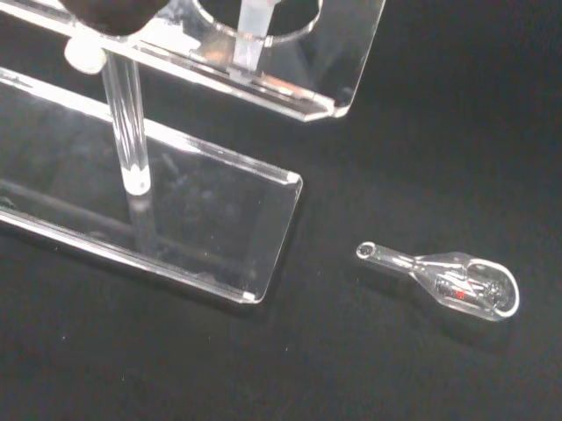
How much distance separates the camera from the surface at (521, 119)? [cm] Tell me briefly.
The surface at (521, 119) sits about 43.5 centimetres away.
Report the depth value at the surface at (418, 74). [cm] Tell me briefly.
Estimated at 43.7 centimetres.
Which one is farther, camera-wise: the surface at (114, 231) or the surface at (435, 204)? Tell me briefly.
My answer is the surface at (435, 204).
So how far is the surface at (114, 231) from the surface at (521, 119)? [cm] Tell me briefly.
Roughly 32.4 centimetres.
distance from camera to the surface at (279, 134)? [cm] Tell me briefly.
I'd estimate 38.9 centimetres.
